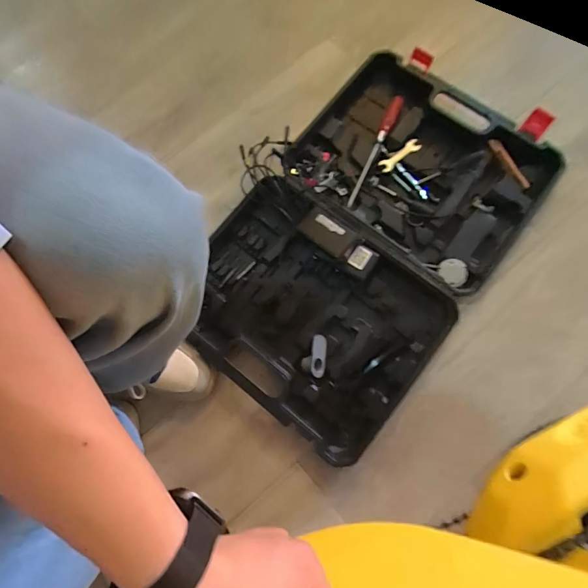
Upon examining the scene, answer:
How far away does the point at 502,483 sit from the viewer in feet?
1.181

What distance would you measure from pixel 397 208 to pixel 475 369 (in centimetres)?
31.2

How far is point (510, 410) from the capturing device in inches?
23.71

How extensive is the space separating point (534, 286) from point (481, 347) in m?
0.145

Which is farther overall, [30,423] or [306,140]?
[306,140]

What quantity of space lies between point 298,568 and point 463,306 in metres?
0.528

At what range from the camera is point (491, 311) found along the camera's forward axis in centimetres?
63.9

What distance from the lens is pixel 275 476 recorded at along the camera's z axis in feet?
1.973

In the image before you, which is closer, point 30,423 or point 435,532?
point 30,423

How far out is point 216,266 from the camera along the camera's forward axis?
0.671 meters

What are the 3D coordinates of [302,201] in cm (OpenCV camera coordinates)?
(1.4, -16.4, 65.3)

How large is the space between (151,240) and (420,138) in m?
0.647

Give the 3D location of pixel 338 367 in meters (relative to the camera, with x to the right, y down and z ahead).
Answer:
(0.074, 0.121, 0.610)

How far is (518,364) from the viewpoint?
0.620 metres

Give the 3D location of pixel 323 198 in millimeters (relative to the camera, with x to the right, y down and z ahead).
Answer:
(51, -169, 652)

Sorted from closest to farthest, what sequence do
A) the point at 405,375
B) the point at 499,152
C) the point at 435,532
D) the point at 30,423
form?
the point at 30,423 → the point at 435,532 → the point at 405,375 → the point at 499,152

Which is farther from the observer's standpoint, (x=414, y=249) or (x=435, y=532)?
(x=414, y=249)

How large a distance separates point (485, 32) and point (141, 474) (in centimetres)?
97.0

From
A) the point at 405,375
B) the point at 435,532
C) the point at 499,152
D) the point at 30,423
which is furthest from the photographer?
the point at 499,152

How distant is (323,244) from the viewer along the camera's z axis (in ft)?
2.073

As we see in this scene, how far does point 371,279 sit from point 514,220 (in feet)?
0.867

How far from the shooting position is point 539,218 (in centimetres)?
66.3

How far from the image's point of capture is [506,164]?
65.8 centimetres
